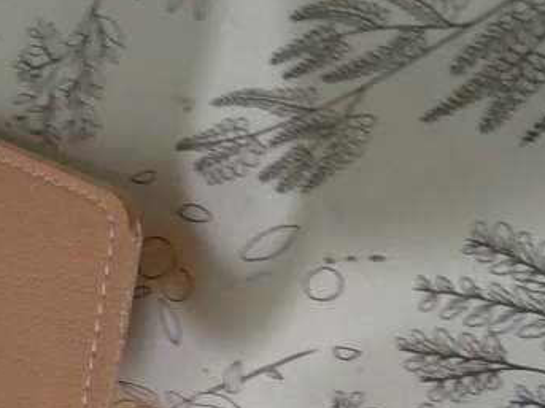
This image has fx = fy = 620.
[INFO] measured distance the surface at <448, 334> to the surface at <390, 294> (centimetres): 1.1
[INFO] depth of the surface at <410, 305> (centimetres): 9.7
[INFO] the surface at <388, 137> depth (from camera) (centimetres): 9.7
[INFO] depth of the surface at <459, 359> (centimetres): 9.4
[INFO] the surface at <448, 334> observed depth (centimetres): 9.5
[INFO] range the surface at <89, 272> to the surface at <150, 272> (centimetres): 1.6
